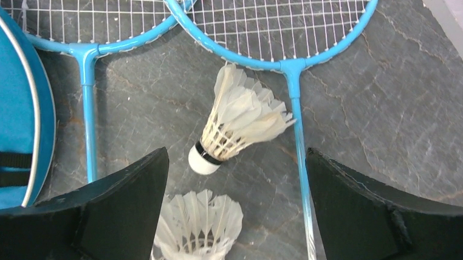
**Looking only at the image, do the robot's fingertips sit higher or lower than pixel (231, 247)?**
higher

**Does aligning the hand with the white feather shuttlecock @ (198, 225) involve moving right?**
no

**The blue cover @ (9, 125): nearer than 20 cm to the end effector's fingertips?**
yes

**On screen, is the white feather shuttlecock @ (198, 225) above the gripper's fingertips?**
no

